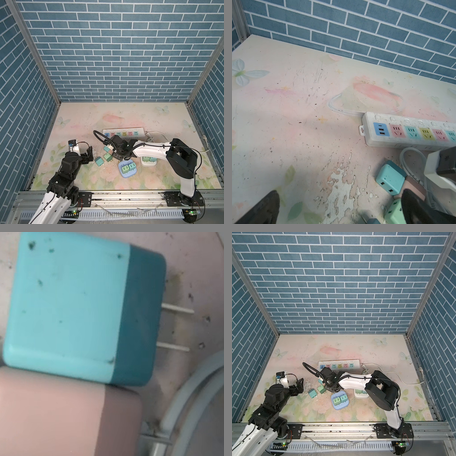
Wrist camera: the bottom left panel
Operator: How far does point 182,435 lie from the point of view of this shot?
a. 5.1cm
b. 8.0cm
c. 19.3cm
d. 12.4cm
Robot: d
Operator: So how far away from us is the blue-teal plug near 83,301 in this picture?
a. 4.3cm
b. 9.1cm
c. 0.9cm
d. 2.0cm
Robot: b
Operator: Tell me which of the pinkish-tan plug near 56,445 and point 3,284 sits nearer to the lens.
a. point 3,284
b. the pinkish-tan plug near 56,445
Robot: b
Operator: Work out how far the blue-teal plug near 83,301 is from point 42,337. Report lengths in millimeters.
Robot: 16mm
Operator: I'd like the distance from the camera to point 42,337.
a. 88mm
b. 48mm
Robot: a
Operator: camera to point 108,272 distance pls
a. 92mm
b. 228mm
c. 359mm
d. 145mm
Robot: a
